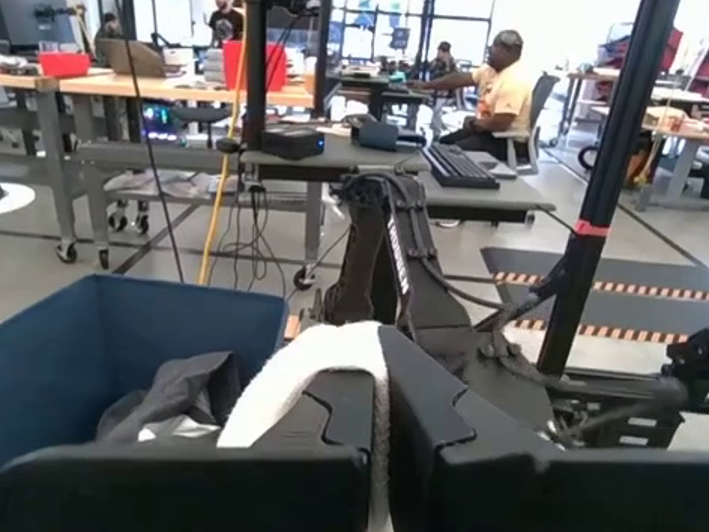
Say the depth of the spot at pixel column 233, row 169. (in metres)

1.287 m

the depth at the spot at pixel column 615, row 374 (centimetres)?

91.0 cm

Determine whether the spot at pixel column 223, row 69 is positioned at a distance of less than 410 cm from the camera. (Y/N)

Y

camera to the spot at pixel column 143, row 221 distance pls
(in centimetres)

320.2 cm

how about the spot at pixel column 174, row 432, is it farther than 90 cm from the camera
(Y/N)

N

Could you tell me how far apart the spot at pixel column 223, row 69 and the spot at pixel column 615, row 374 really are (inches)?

85.9 in

